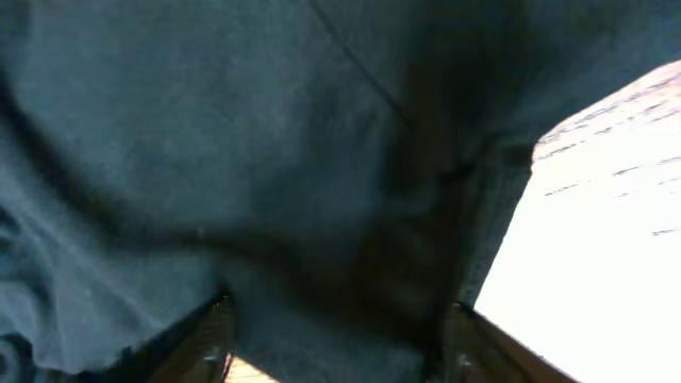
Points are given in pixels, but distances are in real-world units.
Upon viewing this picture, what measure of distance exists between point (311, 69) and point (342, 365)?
0.349 feet

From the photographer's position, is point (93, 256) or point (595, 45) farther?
point (93, 256)

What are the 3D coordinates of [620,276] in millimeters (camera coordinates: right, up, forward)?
(91, -27, 111)

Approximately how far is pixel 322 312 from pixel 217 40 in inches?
4.03

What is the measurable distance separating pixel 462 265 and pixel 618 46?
7.3 centimetres

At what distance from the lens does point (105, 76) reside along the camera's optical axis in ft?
0.423

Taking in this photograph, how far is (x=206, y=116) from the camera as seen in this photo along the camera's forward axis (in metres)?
0.124

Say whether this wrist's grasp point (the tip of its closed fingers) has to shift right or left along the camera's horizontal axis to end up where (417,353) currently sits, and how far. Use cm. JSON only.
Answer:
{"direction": "right", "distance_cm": 2.8}

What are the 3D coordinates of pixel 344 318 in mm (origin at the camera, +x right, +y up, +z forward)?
(1, -46, 127)

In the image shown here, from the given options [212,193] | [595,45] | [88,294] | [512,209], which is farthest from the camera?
[88,294]

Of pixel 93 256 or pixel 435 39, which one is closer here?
pixel 435 39

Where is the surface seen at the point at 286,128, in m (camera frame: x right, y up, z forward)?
(-0.019, 0.022, 0.117)

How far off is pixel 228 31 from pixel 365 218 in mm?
77

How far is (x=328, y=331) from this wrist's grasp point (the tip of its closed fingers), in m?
0.039

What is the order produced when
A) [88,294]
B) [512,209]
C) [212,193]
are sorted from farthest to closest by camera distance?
1. [88,294]
2. [212,193]
3. [512,209]

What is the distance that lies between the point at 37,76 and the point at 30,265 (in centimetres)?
9.9

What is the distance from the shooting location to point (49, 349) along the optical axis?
7.29 inches

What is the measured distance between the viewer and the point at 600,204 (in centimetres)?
10.5

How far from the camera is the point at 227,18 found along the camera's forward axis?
111mm

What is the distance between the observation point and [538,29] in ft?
0.293

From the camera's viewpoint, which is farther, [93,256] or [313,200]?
[93,256]

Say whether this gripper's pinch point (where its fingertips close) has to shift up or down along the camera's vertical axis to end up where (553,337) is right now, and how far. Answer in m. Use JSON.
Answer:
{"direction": "down", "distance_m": 0.021}

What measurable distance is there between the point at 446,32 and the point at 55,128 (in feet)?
0.514

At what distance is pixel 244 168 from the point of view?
12.6 cm

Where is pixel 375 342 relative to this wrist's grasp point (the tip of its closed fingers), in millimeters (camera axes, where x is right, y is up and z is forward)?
(13, -21, 30)

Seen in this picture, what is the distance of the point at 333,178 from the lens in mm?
118

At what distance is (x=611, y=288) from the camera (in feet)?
0.373
